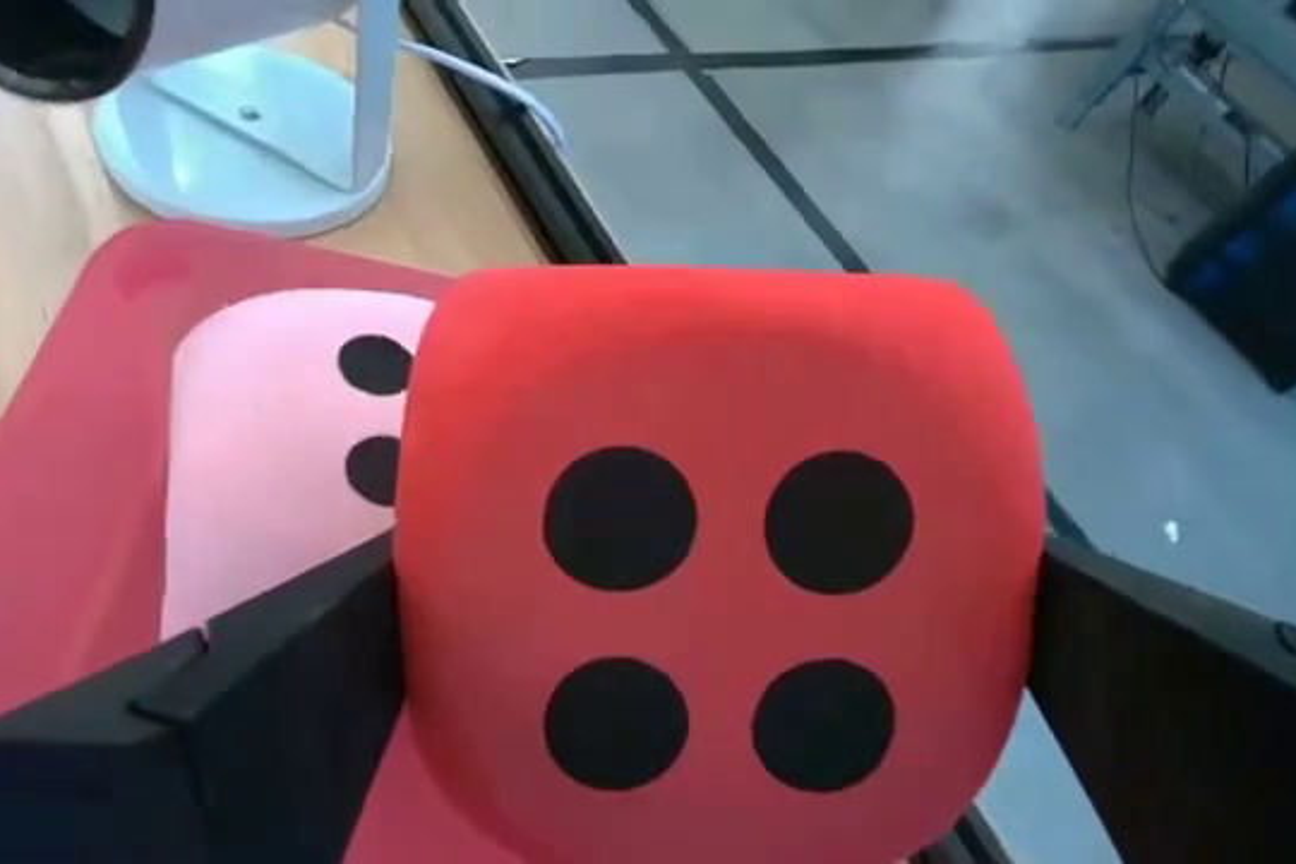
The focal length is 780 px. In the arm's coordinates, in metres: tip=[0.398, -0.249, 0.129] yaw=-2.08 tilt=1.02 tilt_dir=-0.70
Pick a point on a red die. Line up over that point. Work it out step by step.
Red die: pixel (723, 502)
Spot straight below the gripper: (721, 562)
Gap right in the image ≈ -0.007 m
Gap up in the image ≈ 0.000 m
Image right, in the arm's axes = (cos(yaw), sin(yaw)) = (cos(-2.08), sin(-2.08)) = (-0.487, -0.873)
Image up, in the arm's axes = (-sin(yaw), cos(yaw)) = (0.873, -0.487)
Move = gap right · image right + gap up · image up = -0.007 · (-0.487, -0.873) + 0.000 · (0.873, -0.487) = (0.003, 0.006) m
New position = tip + move = (0.398, -0.249) + (0.003, 0.006) = (0.401, -0.243) m
Distance to move = √(0.003² + 0.006²) = 0.007 m
Lined up before the move (within 0.02 m)? 0.007 < 0.02, so yes
